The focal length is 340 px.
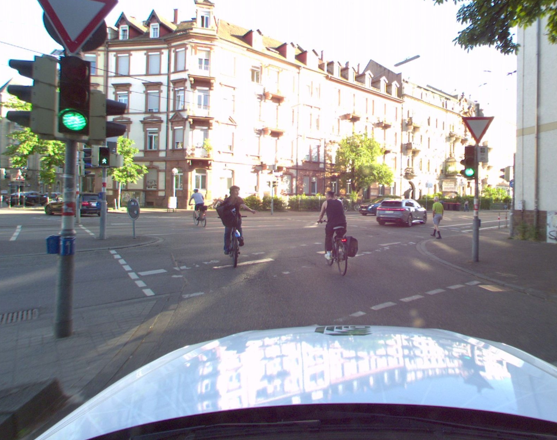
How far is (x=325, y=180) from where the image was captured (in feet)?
131

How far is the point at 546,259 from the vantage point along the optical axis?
25.2 ft

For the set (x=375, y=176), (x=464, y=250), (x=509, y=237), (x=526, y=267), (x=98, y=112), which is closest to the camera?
(x=98, y=112)

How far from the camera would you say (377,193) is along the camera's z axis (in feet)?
148

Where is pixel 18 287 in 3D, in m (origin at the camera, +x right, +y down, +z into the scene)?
(-4.15, 1.05, 6.53)

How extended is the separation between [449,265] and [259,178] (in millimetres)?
28534

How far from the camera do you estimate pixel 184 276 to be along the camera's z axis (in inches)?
282

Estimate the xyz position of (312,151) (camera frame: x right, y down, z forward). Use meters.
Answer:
(4.16, -7.80, 38.74)

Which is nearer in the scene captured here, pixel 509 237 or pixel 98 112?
pixel 98 112

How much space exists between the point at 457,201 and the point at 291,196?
85.1 ft

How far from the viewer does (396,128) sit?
46.5 meters

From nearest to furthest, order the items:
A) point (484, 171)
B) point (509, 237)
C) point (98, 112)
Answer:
1. point (98, 112)
2. point (509, 237)
3. point (484, 171)

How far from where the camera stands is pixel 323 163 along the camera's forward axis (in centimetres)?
3941

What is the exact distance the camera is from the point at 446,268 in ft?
25.0

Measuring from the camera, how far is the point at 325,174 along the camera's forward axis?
39.9 m

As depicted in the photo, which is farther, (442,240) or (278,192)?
(278,192)

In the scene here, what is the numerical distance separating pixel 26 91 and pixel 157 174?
31756mm

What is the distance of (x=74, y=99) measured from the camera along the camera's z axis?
13.6ft

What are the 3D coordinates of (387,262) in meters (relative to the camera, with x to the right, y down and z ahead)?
(2.76, 1.04, 8.24)

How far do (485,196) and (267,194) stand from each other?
40576 millimetres

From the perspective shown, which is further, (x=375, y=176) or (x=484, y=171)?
(x=484, y=171)

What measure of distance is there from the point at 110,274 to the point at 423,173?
51.5 metres

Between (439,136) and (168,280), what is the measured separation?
55.8 metres
